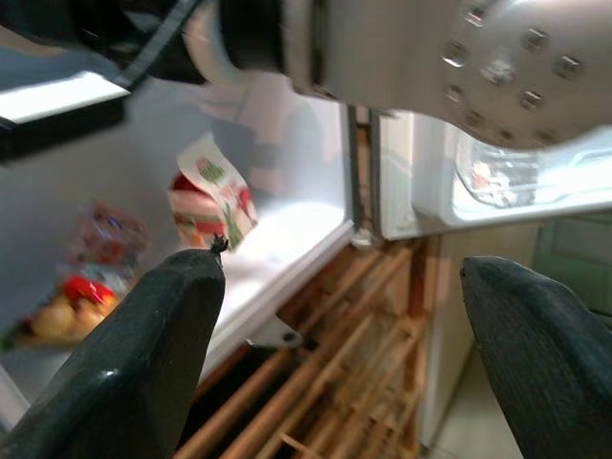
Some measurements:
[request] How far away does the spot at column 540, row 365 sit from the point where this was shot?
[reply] 6.7 cm
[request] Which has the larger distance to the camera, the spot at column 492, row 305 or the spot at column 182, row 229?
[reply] The spot at column 182, row 229
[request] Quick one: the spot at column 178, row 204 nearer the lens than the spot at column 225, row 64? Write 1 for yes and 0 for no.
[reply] 0
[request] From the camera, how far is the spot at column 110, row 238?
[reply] 34.5 cm
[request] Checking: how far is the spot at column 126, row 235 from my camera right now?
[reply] 35.6 cm
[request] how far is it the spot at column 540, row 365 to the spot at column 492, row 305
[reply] 1.9 cm
